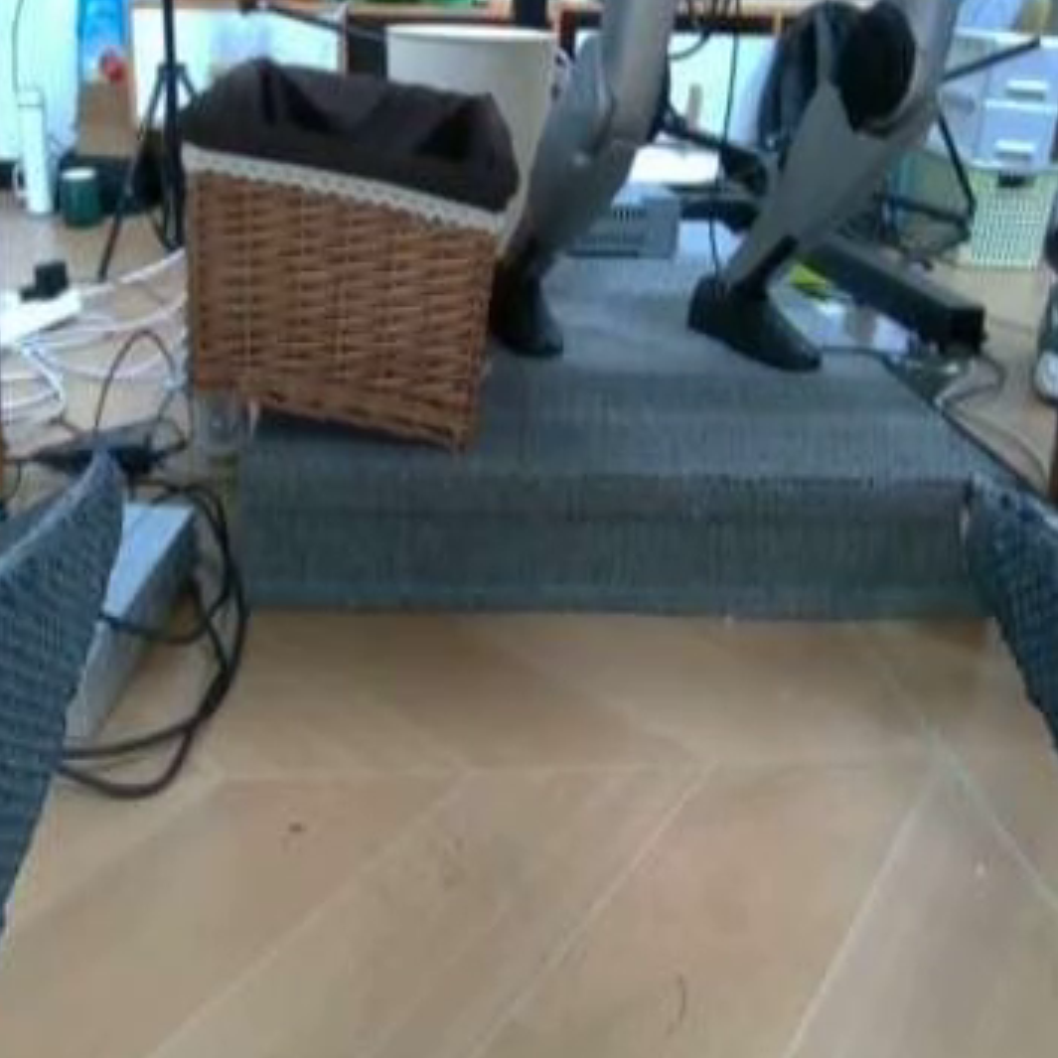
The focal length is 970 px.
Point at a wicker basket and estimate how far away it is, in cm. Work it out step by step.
Position in the image: (341, 293)
Opposite edges: (187, 267), (485, 330)
Span in pixels = √((485 - 187)² + (330 - 267)²) = 305 px
Physical span ≈ 28.8 cm
Distance = focal length × physical span / span in pixels = 970 × 28.8 / 305 = 91.6 cm
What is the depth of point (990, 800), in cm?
75.7
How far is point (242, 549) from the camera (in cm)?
93.4
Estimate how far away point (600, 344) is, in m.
1.238
